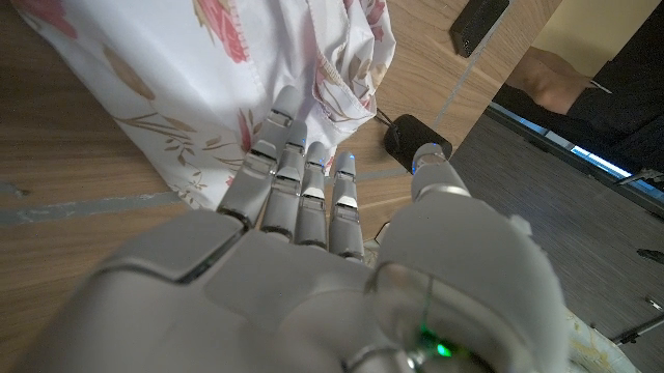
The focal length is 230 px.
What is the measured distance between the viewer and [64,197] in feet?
0.712

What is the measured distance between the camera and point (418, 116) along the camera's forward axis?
0.469 metres

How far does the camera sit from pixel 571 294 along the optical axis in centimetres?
136.0

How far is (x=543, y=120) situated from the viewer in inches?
50.94

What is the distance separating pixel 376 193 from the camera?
56.8 cm

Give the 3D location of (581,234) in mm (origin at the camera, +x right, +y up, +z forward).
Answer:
(1420, -214, 1330)

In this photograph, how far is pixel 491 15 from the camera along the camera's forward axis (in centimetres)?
36.6

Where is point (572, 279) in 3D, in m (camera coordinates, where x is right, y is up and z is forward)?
(1.394, -0.461, 1.358)

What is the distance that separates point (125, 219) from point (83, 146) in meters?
0.089

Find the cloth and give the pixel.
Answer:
(197, 72)

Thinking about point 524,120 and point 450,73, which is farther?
point 524,120

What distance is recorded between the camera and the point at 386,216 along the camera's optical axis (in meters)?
0.698

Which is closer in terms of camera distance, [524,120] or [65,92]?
[65,92]

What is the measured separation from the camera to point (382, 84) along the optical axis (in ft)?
1.177

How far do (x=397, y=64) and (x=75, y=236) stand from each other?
0.446 metres

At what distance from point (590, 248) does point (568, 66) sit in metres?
0.971

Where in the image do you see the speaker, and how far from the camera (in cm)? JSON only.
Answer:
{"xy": [417, 135], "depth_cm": 40.5}

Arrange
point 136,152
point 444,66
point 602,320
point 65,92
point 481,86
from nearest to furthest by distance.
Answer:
point 65,92
point 136,152
point 444,66
point 481,86
point 602,320

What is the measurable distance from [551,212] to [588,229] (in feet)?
0.573
